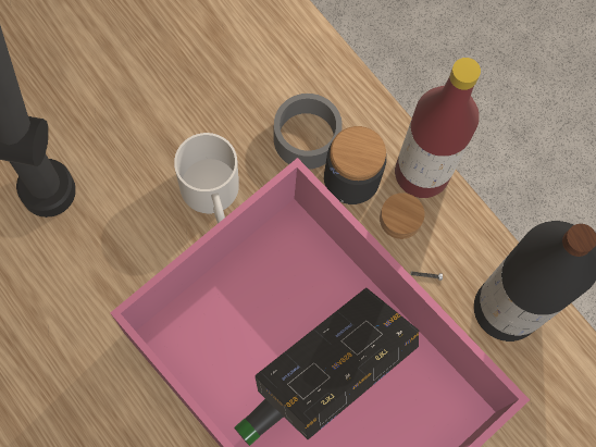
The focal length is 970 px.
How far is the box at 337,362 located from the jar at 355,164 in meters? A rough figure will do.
Somewhere around 0.26 m.
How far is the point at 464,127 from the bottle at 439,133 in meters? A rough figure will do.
Looks like 0.03 m.
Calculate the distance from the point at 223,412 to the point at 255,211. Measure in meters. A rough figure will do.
Roughly 0.26 m.
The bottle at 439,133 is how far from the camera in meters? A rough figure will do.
Approximately 1.14 m.
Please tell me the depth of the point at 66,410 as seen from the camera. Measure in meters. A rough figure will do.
1.22 m from the camera.
